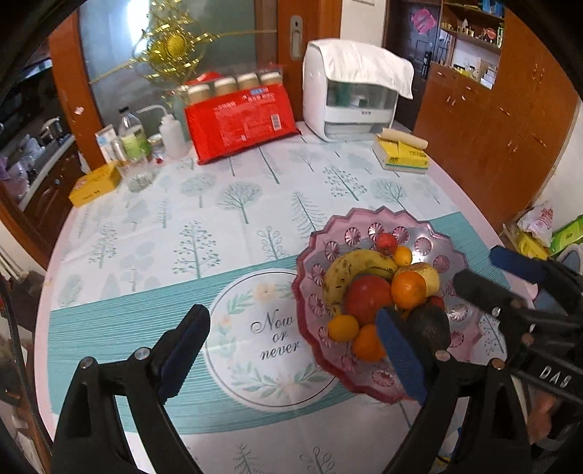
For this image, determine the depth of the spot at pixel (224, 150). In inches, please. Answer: Roughly 19.6 in.
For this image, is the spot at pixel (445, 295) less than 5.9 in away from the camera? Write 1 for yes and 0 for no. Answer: 0
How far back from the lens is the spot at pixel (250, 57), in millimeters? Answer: 496 mm.
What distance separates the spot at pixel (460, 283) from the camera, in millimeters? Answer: It's 109 mm away.
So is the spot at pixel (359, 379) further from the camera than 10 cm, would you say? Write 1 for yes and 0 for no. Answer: 1
